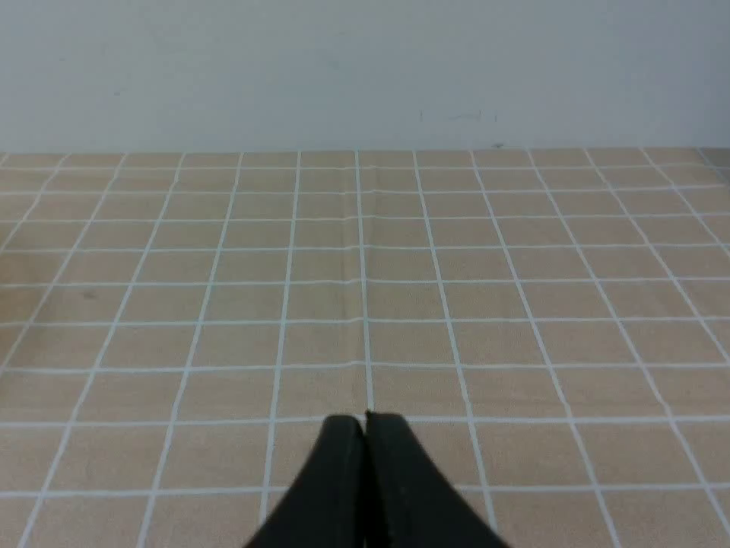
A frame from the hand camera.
Prompt: Of the spot at pixel x=481, y=142 and the spot at pixel x=122, y=437, which has the smaller depth?
Response: The spot at pixel x=122, y=437.

Prompt: What is the distance between the camera and the spot at pixel x=513, y=192?
Response: 52.0 centimeters.

Prompt: Would the spot at pixel x=69, y=322 be farther from the viewpoint than the spot at pixel x=493, y=463?
Response: Yes.

Prompt: What depth does the camera see the spot at pixel x=264, y=396 at?
Response: 33.9 centimeters.

Prompt: Determine the distance from the spot at pixel x=513, y=192 to the spot at pixel x=481, y=142.
Response: 7.5 centimeters.

